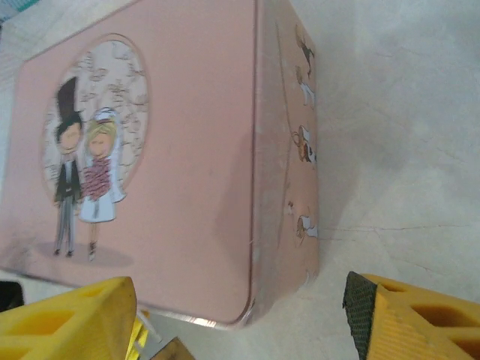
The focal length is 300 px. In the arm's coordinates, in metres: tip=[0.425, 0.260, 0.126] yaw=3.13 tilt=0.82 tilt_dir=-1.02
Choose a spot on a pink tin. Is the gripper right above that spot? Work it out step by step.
Pink tin: at (162, 166)
Going straight down, the gripper lands at: (276, 281)
Offset right in the picture ≈ -0.056 m
Offset up in the picture ≈ 0.053 m
Picture right, in the arm's axes = (cos(yaw), sin(yaw)) = (cos(3.13), sin(3.13)) = (-1.000, 0.012)
Picture up, in the arm's axes = (-sin(yaw), cos(yaw)) = (-0.012, -1.000)
Move = offset right · picture right + offset up · picture up = -0.056 · (-1.000, 0.012) + 0.053 · (-0.012, -1.000) = (0.055, -0.054) m
New position = tip + move = (0.425, 0.260) + (0.055, -0.054) = (0.480, 0.206) m
Length of the move = √(0.055² + (-0.054)²) = 0.077 m
Lined up (within 0.02 m)? 0.077 ≥ 0.02, so no
